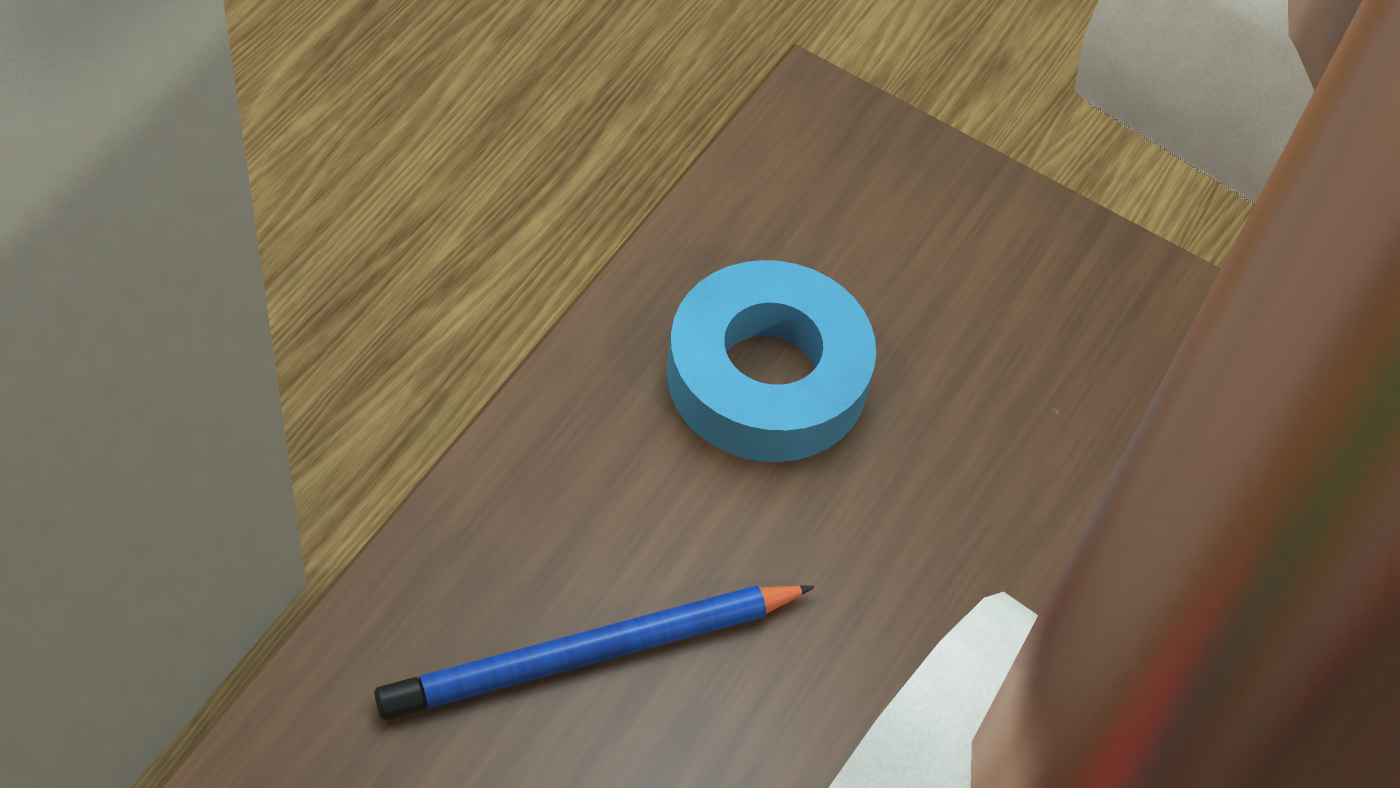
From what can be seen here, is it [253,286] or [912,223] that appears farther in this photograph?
[253,286]

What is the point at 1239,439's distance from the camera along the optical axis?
1.122 ft

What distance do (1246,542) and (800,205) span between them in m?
0.432

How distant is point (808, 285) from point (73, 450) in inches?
21.15

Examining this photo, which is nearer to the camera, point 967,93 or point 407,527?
point 407,527

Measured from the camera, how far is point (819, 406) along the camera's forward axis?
2.290 feet

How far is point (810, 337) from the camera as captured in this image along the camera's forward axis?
0.723 meters

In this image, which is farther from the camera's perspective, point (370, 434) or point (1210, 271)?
point (370, 434)

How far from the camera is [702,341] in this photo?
708 millimetres

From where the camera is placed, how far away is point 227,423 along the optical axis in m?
1.266

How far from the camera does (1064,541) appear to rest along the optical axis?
2.297 ft

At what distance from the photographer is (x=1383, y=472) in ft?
1.058

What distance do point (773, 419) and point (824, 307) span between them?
47mm

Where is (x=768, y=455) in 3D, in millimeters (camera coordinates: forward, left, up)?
(704, -22, -20)

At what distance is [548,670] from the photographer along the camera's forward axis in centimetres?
65.3

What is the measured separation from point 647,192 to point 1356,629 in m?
1.392

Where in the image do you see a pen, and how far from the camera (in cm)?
[580,649], 65.5 cm

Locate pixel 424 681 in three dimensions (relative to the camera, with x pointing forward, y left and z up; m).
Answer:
(0.645, 0.080, -0.084)
